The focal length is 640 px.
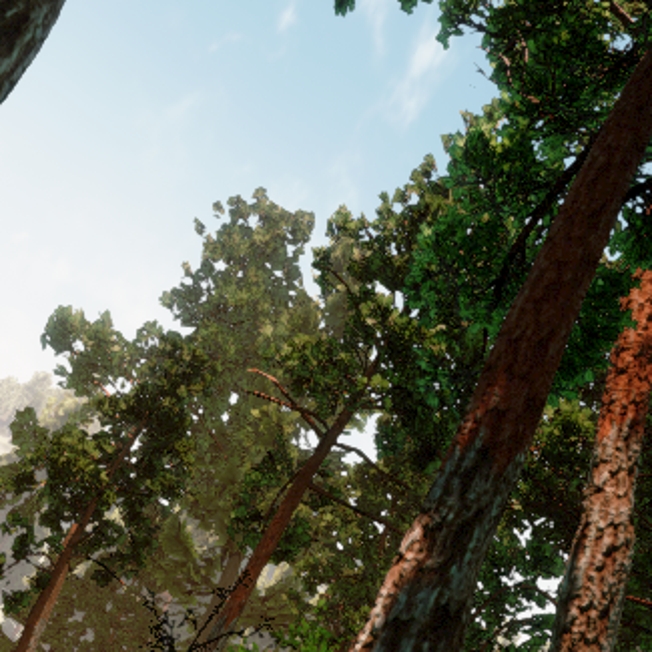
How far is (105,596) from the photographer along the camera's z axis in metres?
55.1

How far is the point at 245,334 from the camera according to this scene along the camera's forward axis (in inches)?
2593

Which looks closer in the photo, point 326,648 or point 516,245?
point 516,245

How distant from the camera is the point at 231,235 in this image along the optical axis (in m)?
66.3

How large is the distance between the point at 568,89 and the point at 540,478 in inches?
1039

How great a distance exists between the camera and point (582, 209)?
516 cm

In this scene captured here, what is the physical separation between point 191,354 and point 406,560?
33687 millimetres

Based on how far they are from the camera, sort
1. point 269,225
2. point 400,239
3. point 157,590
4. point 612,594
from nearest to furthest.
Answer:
point 612,594 < point 400,239 < point 157,590 < point 269,225

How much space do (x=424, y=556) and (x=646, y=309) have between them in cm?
1157

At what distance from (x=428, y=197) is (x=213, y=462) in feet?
123

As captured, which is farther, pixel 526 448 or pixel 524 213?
pixel 524 213

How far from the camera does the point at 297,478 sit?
2686cm

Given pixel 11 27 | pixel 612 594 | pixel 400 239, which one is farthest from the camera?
pixel 400 239

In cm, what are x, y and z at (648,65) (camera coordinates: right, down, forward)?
(297, -239, 608)

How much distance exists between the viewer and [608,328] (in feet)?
23.5

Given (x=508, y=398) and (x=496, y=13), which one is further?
(x=496, y=13)

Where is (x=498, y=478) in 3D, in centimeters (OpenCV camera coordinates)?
(101, 90, 378)

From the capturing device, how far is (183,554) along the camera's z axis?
5283 cm

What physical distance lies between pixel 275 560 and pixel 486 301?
25.6 m

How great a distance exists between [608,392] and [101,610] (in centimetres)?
5531

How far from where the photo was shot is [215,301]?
58.6m

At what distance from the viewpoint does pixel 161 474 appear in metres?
32.9

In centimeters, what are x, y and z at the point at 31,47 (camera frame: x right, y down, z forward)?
(-358, -336, 779)
